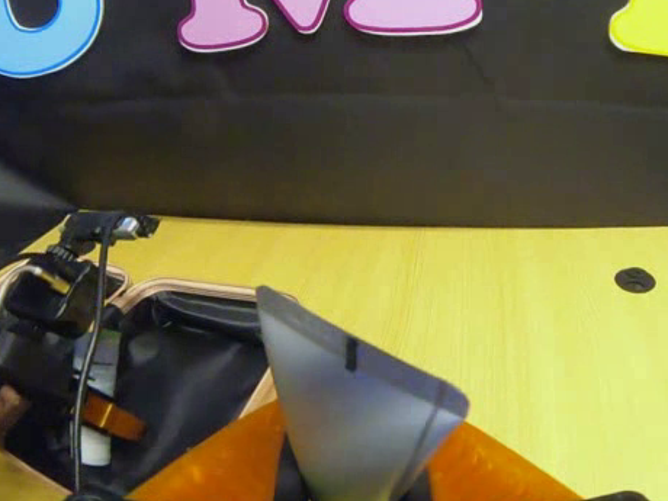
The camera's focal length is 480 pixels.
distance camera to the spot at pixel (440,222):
26.3 inches
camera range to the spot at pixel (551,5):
16.3 inches
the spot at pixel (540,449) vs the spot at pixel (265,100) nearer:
The spot at pixel (540,449)
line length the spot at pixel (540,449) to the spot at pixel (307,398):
14.2 inches
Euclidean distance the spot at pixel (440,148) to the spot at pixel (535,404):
14.6 inches
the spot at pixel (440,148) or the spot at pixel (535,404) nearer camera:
The spot at pixel (535,404)
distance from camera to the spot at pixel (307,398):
3.4 inches
